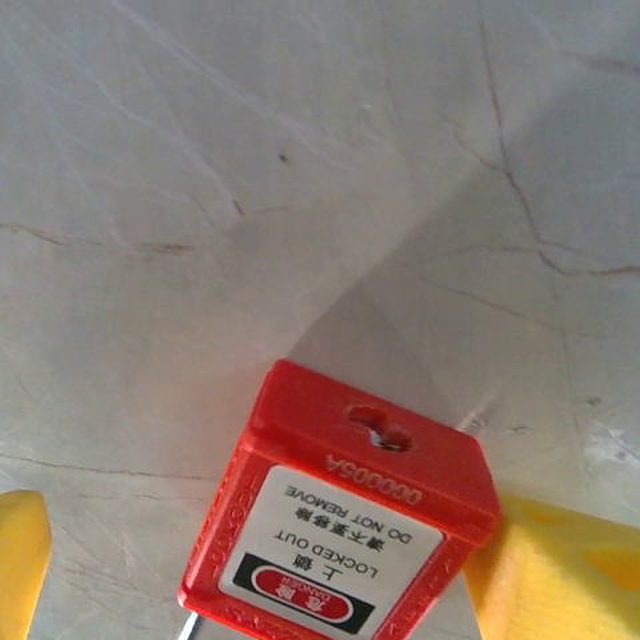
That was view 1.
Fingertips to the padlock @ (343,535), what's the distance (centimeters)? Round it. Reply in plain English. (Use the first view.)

The padlock @ (343,535) is 2cm away.

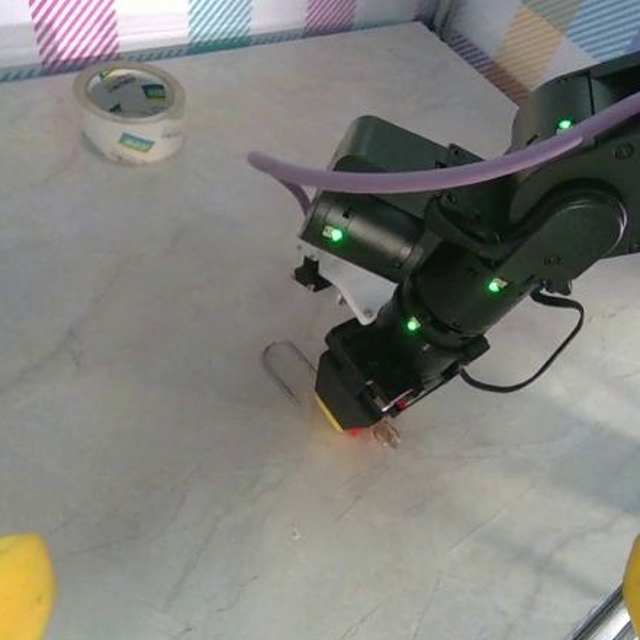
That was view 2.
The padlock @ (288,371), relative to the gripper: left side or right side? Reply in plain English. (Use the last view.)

Left, no doubt.

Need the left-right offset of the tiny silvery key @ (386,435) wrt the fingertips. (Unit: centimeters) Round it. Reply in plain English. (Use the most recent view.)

Something like 4cm right.

